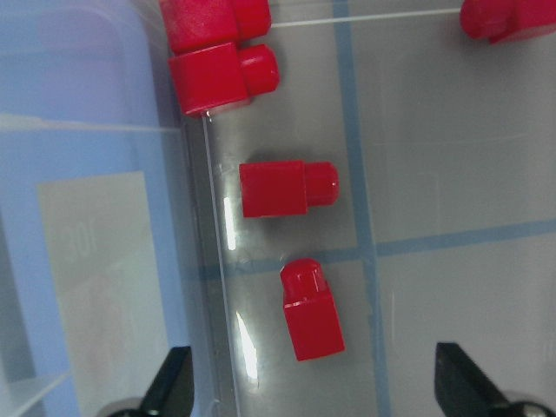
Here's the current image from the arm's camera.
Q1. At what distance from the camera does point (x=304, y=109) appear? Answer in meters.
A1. 0.245 m

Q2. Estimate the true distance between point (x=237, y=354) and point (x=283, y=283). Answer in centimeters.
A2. 6.3 cm

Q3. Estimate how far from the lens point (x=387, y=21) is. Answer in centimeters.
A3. 23.6 cm

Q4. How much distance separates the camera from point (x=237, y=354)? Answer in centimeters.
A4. 27.7 cm

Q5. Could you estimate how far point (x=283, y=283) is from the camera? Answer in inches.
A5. 10.2 in

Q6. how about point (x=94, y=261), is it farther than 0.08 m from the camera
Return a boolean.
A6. true

